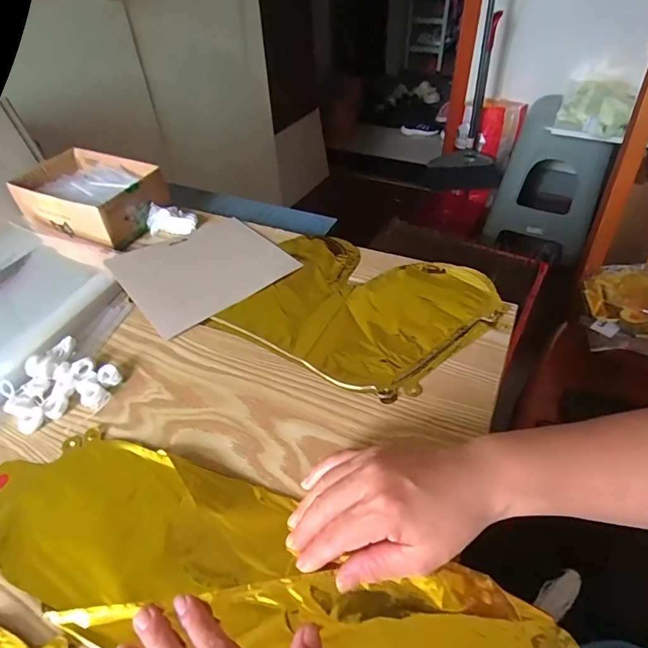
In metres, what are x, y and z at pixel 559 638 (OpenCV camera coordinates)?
(0.146, 0.194, 0.281)

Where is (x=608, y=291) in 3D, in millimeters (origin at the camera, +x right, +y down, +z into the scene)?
(566, -66, 890)

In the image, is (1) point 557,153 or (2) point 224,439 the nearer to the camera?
(2) point 224,439

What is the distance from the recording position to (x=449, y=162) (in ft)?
6.916

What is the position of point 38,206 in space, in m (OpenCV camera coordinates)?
(-0.402, -0.165, 0.617)

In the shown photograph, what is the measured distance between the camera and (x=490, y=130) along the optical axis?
6.394ft

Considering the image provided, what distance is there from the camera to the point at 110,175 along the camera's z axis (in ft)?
2.146

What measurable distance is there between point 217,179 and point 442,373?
1408 millimetres

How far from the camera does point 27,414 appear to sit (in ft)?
1.365

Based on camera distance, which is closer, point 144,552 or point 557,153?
point 144,552

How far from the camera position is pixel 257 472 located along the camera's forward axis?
0.370 meters

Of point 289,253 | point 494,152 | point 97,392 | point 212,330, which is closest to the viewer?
point 97,392

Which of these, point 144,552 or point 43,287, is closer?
point 144,552

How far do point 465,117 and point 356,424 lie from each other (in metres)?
2.005

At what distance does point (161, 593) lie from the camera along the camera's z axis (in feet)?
1.006

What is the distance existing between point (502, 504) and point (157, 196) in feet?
1.989

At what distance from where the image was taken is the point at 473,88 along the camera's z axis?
1895 millimetres

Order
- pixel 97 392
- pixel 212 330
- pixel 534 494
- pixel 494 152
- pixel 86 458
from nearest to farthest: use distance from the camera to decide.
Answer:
pixel 534 494 < pixel 86 458 < pixel 97 392 < pixel 212 330 < pixel 494 152

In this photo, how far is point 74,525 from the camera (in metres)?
0.345

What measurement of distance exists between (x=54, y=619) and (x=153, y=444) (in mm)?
135

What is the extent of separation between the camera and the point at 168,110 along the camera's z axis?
133.4 centimetres

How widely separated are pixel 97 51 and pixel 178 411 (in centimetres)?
86.4

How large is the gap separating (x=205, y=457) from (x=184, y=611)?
0.380 feet
